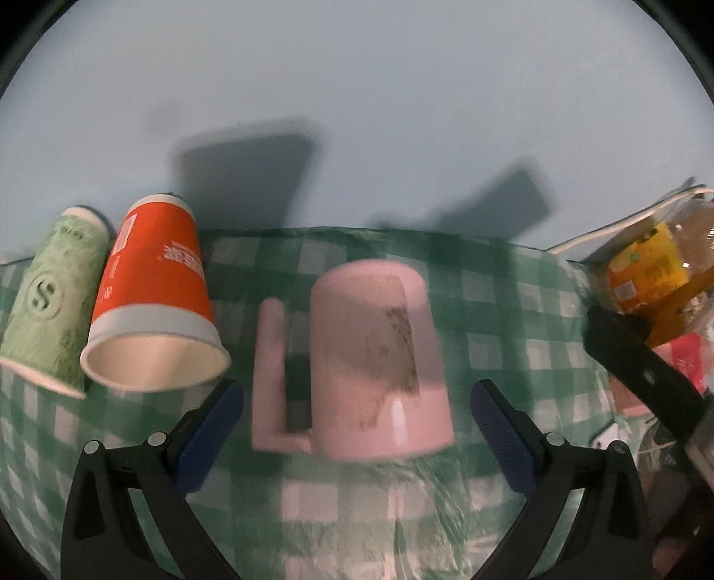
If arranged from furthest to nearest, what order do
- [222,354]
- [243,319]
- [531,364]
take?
[531,364] → [243,319] → [222,354]

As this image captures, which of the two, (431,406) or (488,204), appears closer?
(431,406)

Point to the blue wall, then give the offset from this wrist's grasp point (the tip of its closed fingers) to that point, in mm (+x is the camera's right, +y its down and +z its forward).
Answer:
[357, 112], offset (1, -137, -7)

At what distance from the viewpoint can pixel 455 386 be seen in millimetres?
192

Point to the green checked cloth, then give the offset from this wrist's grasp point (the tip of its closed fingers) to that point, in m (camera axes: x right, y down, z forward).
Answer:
(513,321), offset (0.148, -0.015, 0.095)

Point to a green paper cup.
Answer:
[48,299]

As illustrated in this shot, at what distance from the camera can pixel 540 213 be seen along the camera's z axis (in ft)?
0.676

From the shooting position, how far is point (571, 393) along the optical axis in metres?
0.209

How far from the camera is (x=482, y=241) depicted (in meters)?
0.246

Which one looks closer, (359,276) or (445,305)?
(359,276)

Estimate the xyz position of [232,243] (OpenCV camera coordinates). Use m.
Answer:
(-0.098, -0.046, 0.200)

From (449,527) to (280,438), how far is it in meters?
0.149

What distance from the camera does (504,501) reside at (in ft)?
0.524

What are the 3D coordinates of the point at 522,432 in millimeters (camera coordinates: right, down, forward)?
(52, 41, 66)

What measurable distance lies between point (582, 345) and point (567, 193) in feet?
0.573

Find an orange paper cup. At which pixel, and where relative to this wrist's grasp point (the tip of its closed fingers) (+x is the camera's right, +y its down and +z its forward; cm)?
(155, 295), offset (-9.5, -3.7, -2.4)

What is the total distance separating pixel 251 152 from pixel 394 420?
16.4cm

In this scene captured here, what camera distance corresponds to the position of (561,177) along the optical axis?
0.160 m

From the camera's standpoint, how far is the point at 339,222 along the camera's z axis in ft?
0.712

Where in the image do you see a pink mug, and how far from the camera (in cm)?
(375, 357), 11.7 cm

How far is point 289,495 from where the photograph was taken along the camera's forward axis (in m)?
0.142
